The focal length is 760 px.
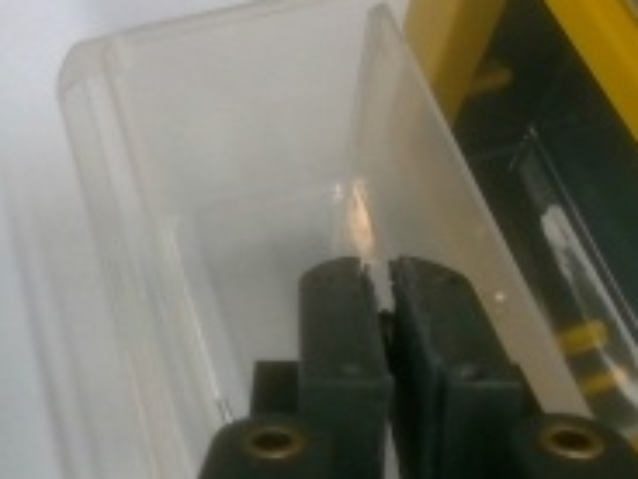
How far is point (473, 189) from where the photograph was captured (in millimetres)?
160

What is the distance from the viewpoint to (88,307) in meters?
0.25

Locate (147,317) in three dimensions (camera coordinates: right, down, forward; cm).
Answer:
(-3.2, 1.5, 14.1)

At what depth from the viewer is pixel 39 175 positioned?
0.876 feet

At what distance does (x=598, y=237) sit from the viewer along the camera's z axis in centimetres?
24.5

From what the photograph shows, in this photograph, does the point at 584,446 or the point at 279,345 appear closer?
the point at 584,446

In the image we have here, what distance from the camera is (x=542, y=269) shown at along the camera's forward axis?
250 mm

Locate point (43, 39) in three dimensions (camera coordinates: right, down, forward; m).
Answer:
(-0.108, -0.078, 0.295)

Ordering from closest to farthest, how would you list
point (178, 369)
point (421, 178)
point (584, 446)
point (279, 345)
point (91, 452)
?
1. point (584, 446)
2. point (178, 369)
3. point (421, 178)
4. point (91, 452)
5. point (279, 345)

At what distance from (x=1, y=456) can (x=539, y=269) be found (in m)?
0.18

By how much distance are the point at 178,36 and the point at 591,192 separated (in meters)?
0.14

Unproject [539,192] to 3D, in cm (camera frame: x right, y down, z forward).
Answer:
(7.5, -1.6, 25.7)

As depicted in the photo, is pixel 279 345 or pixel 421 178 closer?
pixel 421 178

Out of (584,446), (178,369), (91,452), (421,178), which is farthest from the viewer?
(91,452)

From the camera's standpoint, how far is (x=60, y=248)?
255 millimetres

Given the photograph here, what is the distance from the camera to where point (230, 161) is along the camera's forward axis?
23.1cm

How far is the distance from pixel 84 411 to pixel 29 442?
0.02m

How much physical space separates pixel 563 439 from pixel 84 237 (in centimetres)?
21.5

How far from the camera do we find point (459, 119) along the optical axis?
24.8cm

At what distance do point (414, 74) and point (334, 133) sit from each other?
5.6 cm

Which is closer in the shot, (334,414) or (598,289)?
(334,414)

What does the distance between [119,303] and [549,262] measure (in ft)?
0.51

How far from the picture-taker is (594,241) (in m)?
0.24
